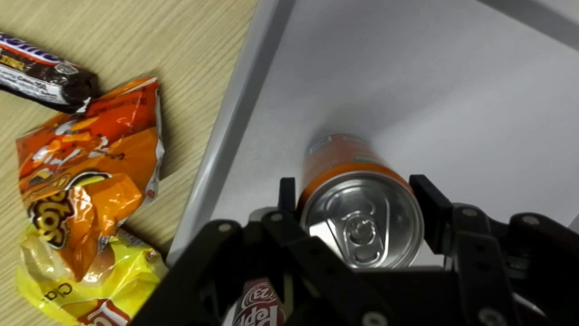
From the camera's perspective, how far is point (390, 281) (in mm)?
90

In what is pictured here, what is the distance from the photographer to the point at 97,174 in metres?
0.198

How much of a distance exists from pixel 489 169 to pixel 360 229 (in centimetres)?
16.0

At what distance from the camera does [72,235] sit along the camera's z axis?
8.53 inches

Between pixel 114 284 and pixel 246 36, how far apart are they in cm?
21.5

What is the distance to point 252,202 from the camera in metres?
0.266

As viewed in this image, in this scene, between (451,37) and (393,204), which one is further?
(451,37)

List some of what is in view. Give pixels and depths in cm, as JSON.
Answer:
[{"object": "orange can", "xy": [346, 156], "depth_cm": 16.2}, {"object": "chocolate bar", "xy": [40, 72], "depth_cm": 21.2}]

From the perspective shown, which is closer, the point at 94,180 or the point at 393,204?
the point at 393,204

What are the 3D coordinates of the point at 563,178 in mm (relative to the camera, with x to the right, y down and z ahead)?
(206, 14, 251)

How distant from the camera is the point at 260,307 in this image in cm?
23.1

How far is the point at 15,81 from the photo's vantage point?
0.215 m

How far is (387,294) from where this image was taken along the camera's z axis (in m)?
0.085

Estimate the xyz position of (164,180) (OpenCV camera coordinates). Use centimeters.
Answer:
(-10.3, 1.7, 26.5)

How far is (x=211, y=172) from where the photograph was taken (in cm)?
24.2

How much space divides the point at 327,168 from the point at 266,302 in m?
0.131

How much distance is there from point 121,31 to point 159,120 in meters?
0.065

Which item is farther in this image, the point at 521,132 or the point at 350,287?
the point at 521,132
